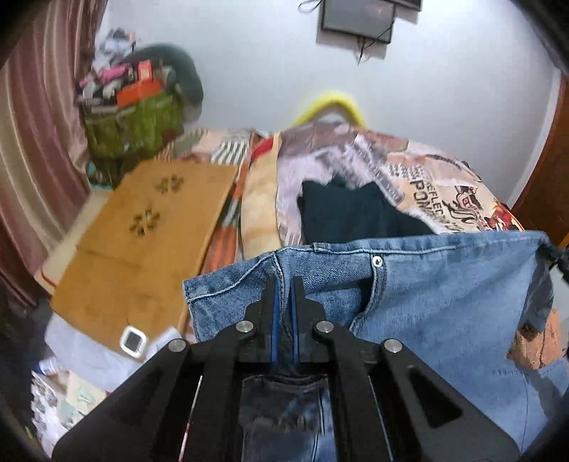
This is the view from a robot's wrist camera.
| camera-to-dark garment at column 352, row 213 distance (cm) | 38.3 |
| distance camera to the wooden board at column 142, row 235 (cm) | 37.8 |
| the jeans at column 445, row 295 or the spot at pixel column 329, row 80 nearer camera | jeans at column 445, row 295 |
